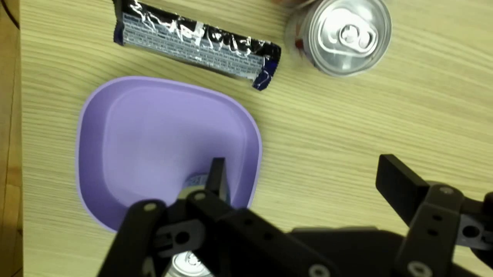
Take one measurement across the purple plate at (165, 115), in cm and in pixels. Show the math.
Actual size ≈ 18.7 cm
Edge pixels: (75, 162), (258, 129)
Size in the image = √((258 − 75)² + (162 − 129)²) = 186 px
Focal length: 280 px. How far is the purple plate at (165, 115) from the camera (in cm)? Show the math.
Depth = focal length × actual size ÷ size in the image = 280 × 18.7 ÷ 186 = 28.2 cm
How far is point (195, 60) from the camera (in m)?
0.265
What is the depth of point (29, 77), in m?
0.285
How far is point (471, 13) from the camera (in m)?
0.277
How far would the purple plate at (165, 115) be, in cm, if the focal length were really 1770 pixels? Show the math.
Depth = focal length × actual size ÷ size in the image = 1770 × 18.7 ÷ 186 = 178.0 cm
